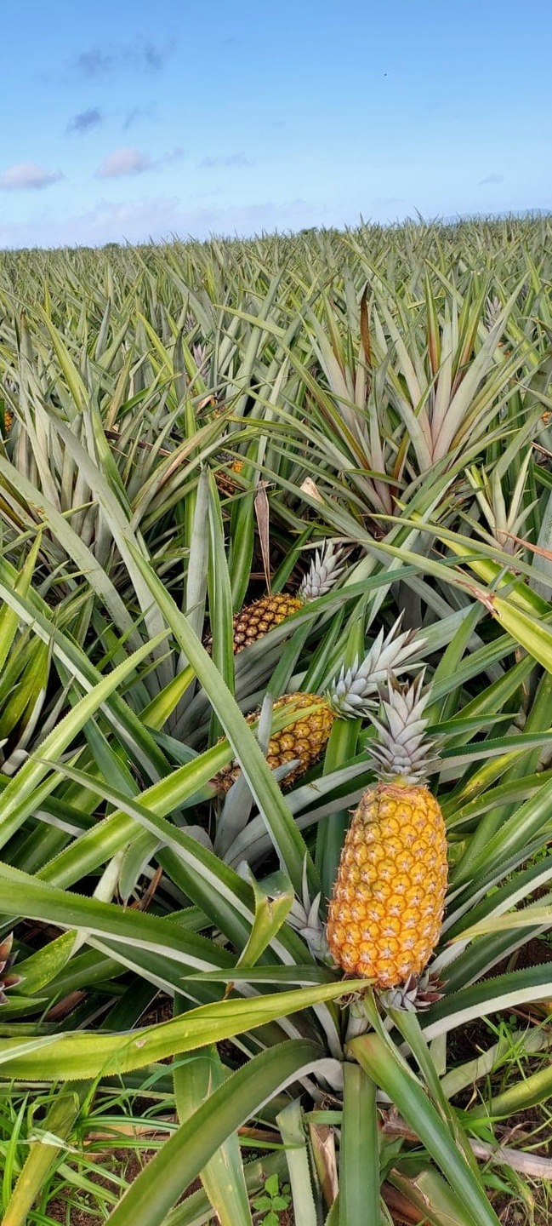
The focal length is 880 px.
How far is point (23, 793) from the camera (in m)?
0.941
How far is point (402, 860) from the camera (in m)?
0.823
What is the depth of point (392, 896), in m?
0.821
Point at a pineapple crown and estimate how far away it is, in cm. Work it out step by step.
Position in the image: (404, 733)
Edges: (403, 780), (404, 685)
Apparent size = √((404 - 403)² + (780 - 685)²) = 95 px
Physical size ≈ 9.5 cm
Depth = focal length × physical size / apparent size = 880 × 9.5 / 95 = 88.0 cm
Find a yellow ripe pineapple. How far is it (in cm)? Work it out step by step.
Position in the image: (392, 858)
Edges: (379, 986), (412, 684)
Apparent size = √((412 - 379)² + (986 - 684)²) = 304 px
Physical size ≈ 29.0 cm
Depth = focal length × physical size / apparent size = 880 × 29.0 / 304 = 83.9 cm
